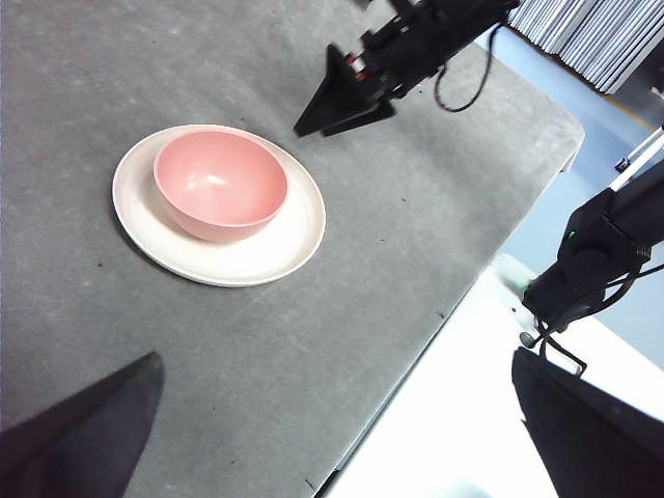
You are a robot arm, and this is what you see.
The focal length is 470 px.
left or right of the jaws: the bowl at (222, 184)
Left for the bowl.
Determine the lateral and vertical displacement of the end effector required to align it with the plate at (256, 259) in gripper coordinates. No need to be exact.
It's 81 mm left and 96 mm down in the gripper's frame.
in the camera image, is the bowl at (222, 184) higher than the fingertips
Yes.
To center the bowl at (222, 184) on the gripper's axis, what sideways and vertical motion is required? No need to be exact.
Aligning the claw with the bowl at (222, 184) in the tool frame takes 121 mm left and 35 mm down.
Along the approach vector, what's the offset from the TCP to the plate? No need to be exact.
About 314 mm, forward only.
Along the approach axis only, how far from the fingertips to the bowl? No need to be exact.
Looks like 370 mm.
